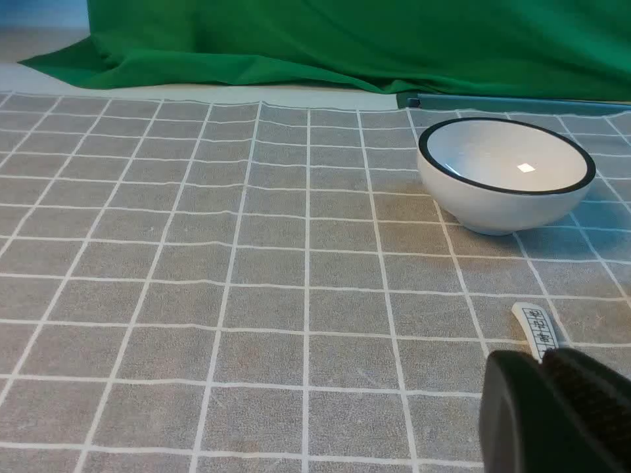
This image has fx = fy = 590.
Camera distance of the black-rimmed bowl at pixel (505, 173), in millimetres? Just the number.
443
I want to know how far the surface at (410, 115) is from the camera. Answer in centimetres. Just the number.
59.4
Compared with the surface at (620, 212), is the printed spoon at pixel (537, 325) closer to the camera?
Yep.
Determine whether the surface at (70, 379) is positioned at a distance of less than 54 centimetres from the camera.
Yep.
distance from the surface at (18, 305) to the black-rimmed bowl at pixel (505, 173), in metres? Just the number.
0.339
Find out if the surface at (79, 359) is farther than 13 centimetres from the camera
Yep.
